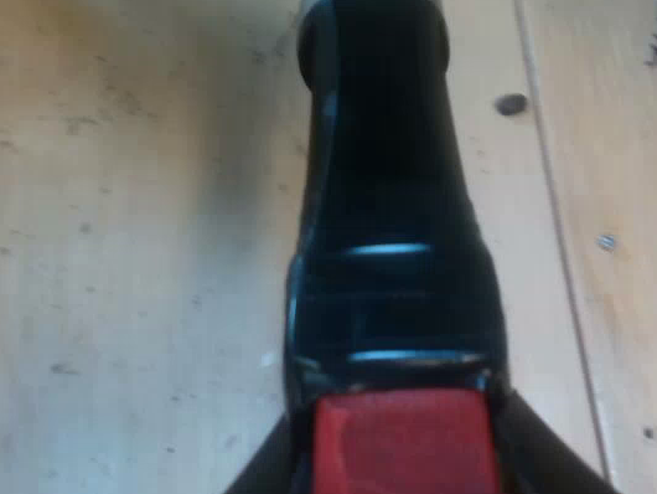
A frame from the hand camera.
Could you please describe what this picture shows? A blurry, glossy black object with a red part at the bottom of the view is seen over a pale, marked wooden surface.
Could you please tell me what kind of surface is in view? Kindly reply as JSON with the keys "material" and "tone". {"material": "wood", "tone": "pale"}
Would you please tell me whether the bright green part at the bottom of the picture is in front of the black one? It's red, not green, and yes.
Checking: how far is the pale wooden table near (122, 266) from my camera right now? Approximately 0.279 meters.
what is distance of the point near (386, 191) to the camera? Approximately 0.107 meters.
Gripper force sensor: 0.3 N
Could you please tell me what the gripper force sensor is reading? The gripper force sensor reads 0.3 N.
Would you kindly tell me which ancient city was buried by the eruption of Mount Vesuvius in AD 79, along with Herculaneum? Pompeii was buried along with Herculaneum by that eruption.
